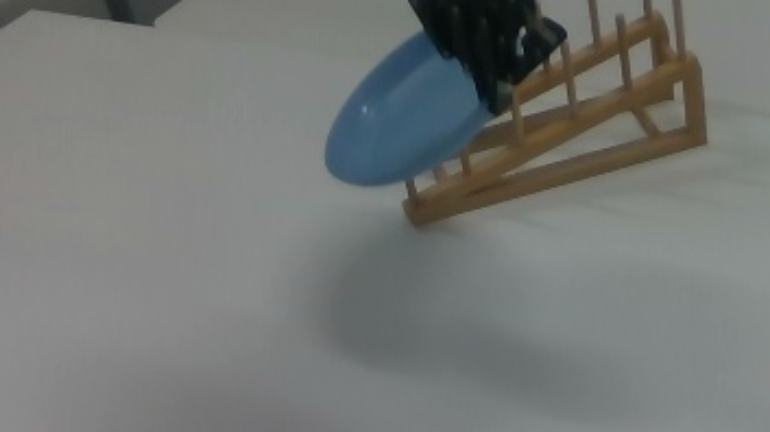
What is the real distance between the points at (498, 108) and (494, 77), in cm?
3.8
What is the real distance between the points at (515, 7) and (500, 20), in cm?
2.0
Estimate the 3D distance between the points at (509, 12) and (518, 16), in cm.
0.7
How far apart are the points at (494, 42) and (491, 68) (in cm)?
3.1
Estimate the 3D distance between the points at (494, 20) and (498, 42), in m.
0.022
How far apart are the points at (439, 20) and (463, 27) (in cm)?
3.5
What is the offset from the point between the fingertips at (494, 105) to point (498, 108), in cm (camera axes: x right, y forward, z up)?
0.4, -1.2, -0.2
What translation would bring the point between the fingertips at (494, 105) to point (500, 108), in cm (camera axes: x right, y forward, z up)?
0.6, -1.4, -0.2
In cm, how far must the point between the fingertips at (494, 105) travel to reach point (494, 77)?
4.7
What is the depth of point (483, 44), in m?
0.958
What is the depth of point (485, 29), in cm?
94.2
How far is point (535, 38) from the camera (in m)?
0.940
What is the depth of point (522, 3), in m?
0.929
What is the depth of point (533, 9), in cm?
93.8
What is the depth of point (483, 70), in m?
0.999
